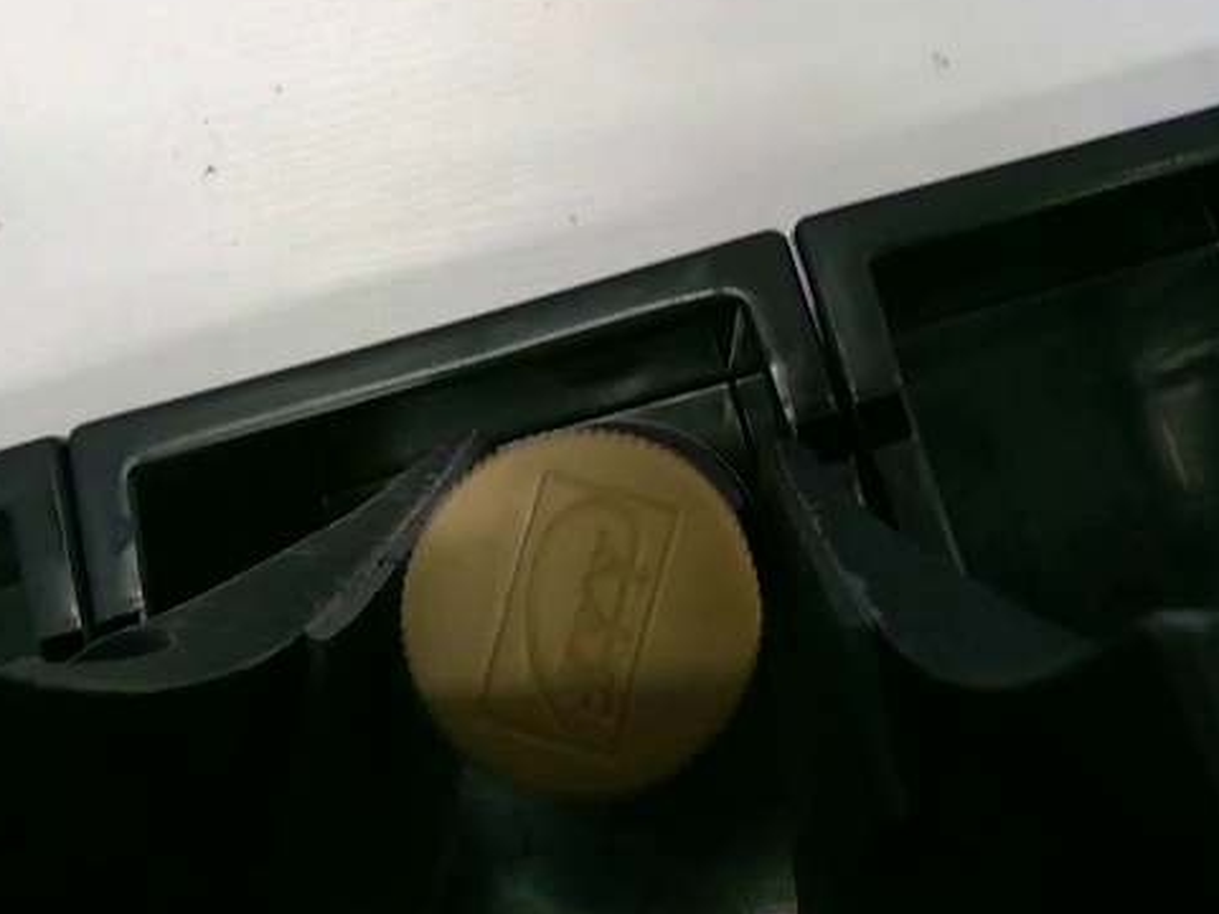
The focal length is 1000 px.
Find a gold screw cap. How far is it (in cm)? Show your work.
Pixel: (580, 613)
Edges: (582, 427), (582, 798)
Apparent span = 798 - 427 = 371 px
Physical span ≈ 2.9 cm
Distance from the camera = focal length * physical span / apparent span = 1000 * 2.9 / 371 = 7.8 cm
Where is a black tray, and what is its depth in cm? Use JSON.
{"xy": [1083, 227], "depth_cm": 17.1}
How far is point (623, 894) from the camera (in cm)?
21.1
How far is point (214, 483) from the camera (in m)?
0.165
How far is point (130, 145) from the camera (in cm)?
25.3
